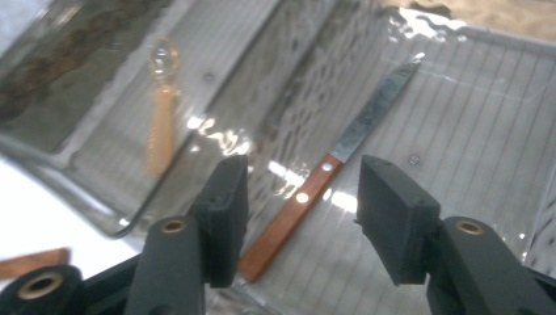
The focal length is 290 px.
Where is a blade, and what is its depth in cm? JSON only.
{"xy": [371, 114], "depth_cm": 20.8}
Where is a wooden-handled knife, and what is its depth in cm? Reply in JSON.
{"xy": [256, 260], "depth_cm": 18.0}
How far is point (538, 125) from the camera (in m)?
0.188
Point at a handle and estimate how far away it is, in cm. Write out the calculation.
Pixel: (160, 137)
Endpoints: (152, 130), (173, 131)
Span in pixels = √((173 − 152)² + (131 − 130)²) = 21 px
Physical span ≈ 1.7 cm
Depth = focal length × physical span ÷ span in pixels = 290 × 1.7 ÷ 21 = 23.5 cm
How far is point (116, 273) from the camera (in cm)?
6.3
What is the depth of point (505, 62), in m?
0.209
